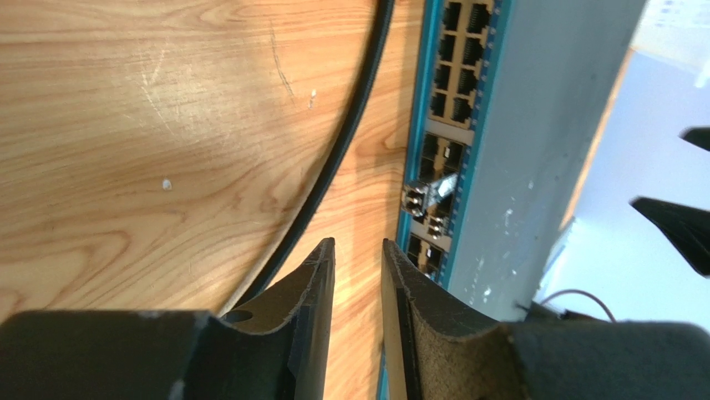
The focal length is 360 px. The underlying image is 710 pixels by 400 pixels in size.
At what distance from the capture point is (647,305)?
0.750m

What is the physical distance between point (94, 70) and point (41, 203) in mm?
38

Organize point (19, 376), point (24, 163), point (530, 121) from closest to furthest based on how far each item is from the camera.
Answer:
point (19, 376) → point (24, 163) → point (530, 121)

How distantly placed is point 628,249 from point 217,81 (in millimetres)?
886

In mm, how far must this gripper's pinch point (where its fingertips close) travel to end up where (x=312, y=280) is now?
53

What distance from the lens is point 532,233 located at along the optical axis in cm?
34.8

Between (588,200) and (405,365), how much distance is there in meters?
0.851

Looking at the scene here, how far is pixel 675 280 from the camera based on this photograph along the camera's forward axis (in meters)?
0.699

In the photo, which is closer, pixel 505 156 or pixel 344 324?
pixel 505 156

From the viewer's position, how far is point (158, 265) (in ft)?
0.413

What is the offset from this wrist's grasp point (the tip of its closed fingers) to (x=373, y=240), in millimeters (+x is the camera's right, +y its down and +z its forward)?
(9, 4, 75)

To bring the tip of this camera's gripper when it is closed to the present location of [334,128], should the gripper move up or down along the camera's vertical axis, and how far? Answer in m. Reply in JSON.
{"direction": "up", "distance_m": 0.053}

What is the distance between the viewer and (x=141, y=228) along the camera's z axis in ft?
0.383

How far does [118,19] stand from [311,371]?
0.333ft

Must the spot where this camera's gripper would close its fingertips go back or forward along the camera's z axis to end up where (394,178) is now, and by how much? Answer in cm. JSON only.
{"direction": "forward", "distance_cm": 6.5}

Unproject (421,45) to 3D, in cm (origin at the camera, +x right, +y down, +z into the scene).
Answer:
(3.1, -8.1, 18.4)

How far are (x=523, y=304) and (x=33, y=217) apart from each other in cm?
49.0

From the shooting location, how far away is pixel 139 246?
0.118 metres

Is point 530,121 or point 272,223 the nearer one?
point 272,223

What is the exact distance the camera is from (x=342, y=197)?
0.186m

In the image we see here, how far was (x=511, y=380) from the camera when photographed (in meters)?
0.034

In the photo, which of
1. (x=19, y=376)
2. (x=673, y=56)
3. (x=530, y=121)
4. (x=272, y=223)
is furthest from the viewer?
(x=673, y=56)

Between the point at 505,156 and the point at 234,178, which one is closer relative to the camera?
the point at 234,178

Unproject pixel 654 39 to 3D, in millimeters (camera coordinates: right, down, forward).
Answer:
(338, -188, 409)

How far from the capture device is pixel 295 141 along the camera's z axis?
0.150 m

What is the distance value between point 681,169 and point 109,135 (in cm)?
82.8

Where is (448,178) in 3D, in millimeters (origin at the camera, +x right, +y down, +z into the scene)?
(48, -13, 194)
